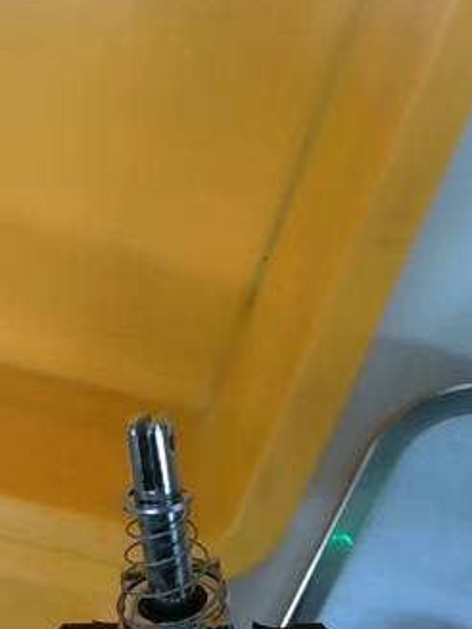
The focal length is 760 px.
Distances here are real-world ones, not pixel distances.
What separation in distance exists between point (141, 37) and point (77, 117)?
32 millimetres

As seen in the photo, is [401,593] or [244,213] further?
[401,593]

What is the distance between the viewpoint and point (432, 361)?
0.286 metres

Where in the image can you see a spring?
(156, 512)

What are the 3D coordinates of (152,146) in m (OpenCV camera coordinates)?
(-0.027, -0.055, 0.244)

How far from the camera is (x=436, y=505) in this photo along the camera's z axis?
30.7 centimetres

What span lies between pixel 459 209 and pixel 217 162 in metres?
0.085

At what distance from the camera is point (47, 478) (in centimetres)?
23.3

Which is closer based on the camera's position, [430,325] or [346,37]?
[346,37]

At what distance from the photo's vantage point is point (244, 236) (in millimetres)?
259

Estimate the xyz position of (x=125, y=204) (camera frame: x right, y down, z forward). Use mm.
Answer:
(-37, -37, 252)

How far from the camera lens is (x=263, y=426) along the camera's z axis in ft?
0.723

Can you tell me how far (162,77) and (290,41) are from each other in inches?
1.64

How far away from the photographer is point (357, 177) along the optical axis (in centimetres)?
20.0

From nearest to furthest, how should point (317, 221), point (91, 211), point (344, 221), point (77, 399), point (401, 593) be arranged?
point (344, 221)
point (317, 221)
point (91, 211)
point (77, 399)
point (401, 593)

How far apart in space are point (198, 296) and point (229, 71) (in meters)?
0.077

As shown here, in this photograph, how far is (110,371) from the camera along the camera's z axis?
27.7 cm

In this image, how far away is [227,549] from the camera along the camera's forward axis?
22.9 centimetres
